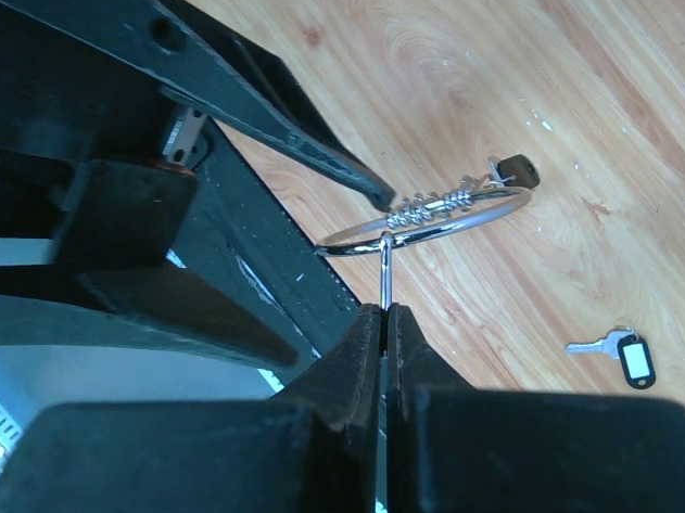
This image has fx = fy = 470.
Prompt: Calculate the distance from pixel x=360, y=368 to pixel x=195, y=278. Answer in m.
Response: 0.130

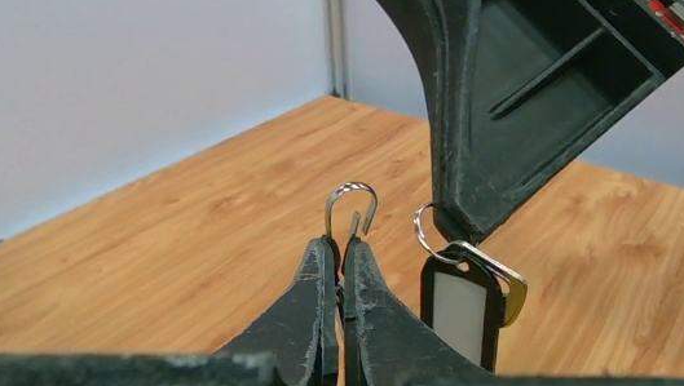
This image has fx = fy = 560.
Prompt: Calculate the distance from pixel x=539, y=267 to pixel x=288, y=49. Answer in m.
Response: 0.584

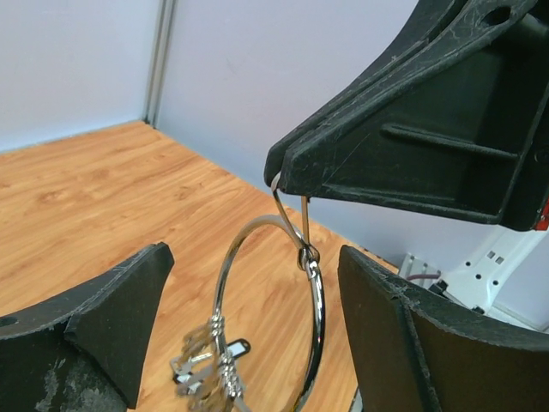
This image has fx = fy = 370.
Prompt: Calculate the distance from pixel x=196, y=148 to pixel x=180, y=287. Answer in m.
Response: 0.507

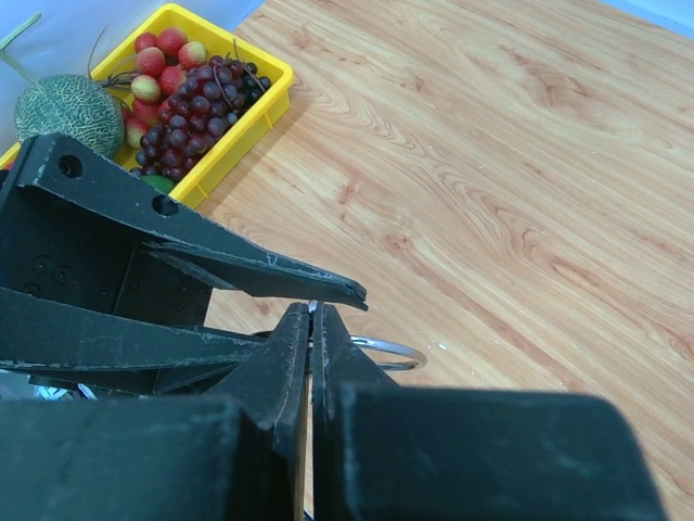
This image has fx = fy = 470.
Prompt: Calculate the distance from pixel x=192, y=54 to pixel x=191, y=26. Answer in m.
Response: 0.062

